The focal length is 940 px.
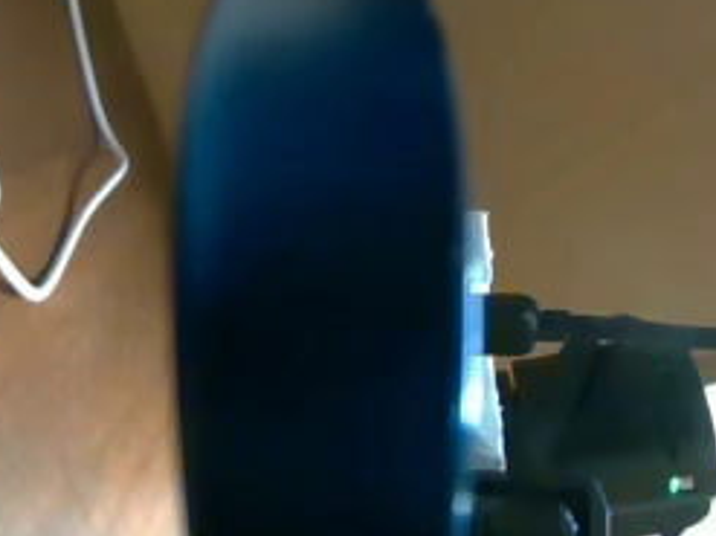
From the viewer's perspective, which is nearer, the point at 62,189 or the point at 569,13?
the point at 62,189

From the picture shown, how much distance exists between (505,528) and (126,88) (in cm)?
74.1

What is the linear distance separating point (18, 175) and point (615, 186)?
567mm

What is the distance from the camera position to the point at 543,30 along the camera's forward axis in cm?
89.1

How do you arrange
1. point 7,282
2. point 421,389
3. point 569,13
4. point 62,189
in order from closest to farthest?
point 421,389
point 7,282
point 62,189
point 569,13

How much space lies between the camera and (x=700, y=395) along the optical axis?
31.5cm

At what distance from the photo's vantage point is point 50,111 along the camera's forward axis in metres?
0.718

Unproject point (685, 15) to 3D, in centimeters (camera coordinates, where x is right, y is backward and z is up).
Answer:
(30.6, -87.3, 23.6)

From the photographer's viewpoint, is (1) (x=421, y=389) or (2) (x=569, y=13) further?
(2) (x=569, y=13)

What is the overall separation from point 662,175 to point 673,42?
129 millimetres

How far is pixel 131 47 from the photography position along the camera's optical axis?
0.932m

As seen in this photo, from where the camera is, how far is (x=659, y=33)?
2.889ft

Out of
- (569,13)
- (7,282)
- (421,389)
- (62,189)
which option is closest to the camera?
(421,389)

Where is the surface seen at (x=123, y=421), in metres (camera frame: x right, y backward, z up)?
(-0.177, -0.714, -0.115)

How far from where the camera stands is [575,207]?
0.942 meters

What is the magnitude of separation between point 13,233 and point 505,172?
1.629 ft

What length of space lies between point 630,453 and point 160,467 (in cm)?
51.8

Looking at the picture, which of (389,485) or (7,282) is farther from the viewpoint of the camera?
(7,282)

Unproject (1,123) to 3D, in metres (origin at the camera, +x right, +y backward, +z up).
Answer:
(-0.249, -0.645, 0.101)

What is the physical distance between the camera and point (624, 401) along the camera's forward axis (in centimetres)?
31.7

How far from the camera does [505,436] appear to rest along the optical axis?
31.9cm

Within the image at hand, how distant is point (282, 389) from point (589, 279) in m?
0.944

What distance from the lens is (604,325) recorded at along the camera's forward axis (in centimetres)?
33.3
